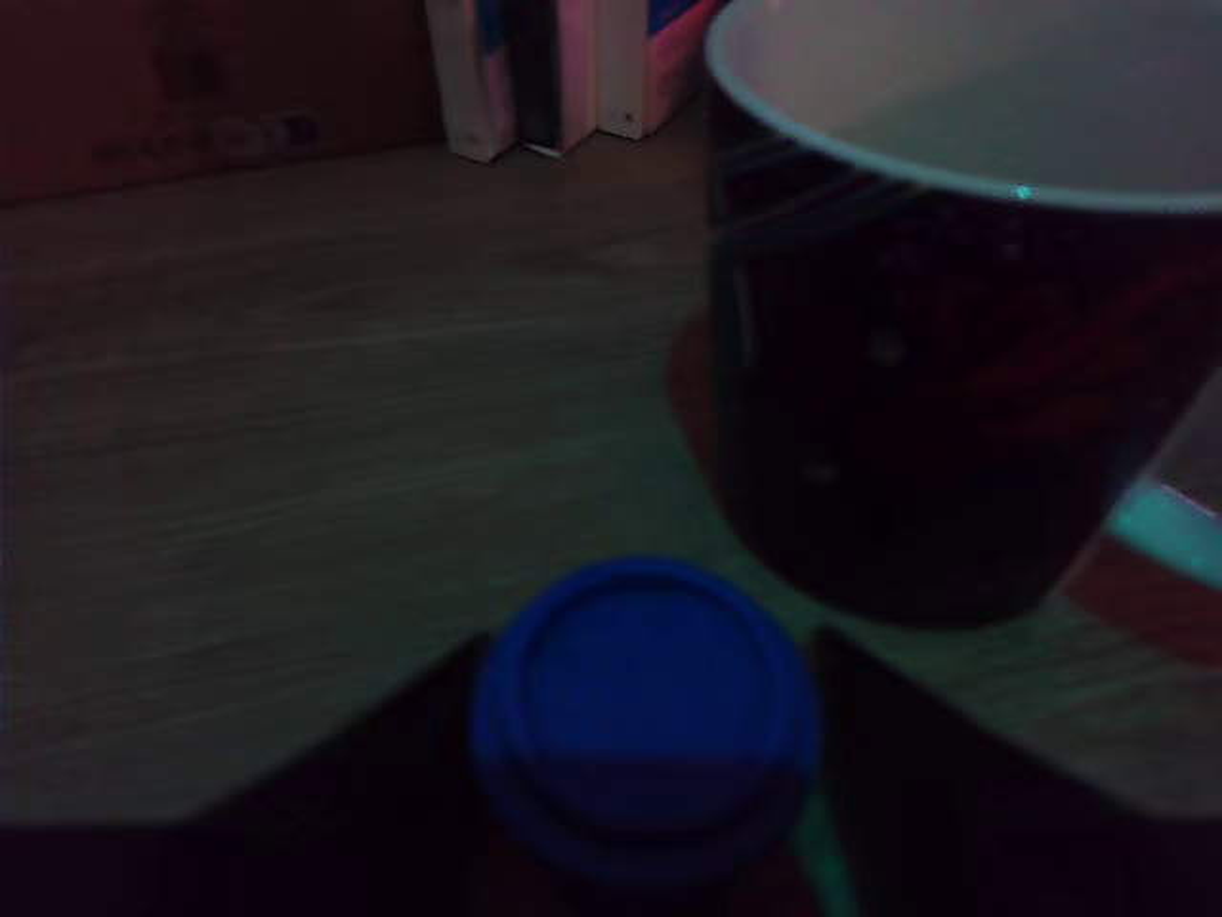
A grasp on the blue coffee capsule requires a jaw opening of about 0.034 m.
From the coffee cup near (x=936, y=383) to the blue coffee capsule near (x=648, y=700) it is 0.051 m.
